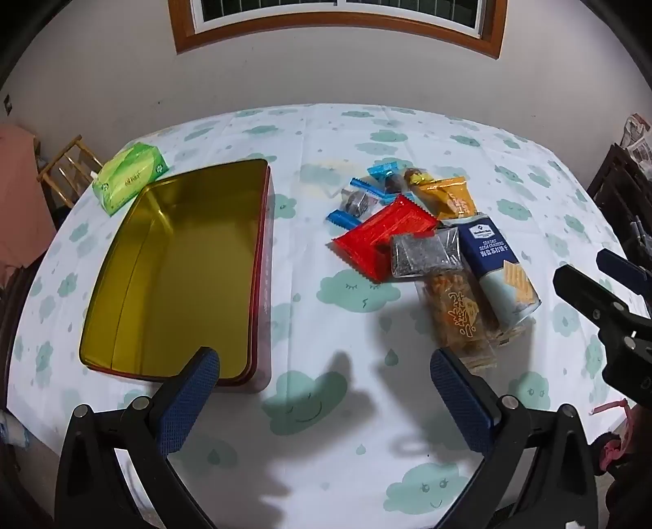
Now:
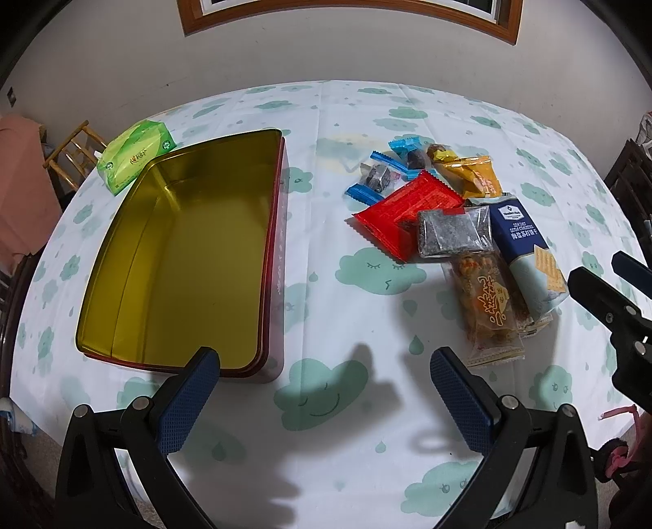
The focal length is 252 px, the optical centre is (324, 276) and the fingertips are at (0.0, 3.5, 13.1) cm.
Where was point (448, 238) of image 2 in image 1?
[419, 259]
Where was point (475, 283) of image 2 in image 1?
[445, 299]
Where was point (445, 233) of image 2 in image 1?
[416, 254]
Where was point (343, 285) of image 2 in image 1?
[324, 304]
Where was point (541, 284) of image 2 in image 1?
[510, 297]
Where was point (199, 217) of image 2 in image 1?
[192, 240]
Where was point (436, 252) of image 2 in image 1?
[408, 273]
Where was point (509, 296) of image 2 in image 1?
[479, 309]
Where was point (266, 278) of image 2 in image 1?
[254, 296]
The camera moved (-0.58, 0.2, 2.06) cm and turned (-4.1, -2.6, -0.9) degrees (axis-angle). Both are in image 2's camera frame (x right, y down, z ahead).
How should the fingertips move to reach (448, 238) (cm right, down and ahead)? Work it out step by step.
In image 1: (419, 259)
Lens distortion: too large to triangulate
Estimated depth ~ 17.0 cm
Right of the camera ~ 9.2 cm
Down from the camera ~ -2.8 cm
Offset = (right, down, depth) - fingertips = (9.2, -2.8, 17.0) - (0.0, 3.5, 13.1) = (9.2, -6.3, 3.9) cm
Between the fingers? no
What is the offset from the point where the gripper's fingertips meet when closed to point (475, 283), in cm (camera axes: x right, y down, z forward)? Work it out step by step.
In image 1: (445, 299)
Lens distortion: too large to triangulate
Estimated depth ~ 17.0 cm
Right of the camera ~ 11.6 cm
Down from the camera ~ 0.5 cm
Offset = (right, down, depth) - fingertips = (11.6, 0.5, 17.0) - (0.0, 3.5, 13.1) = (11.6, -3.0, 3.9) cm
Between the fingers? no
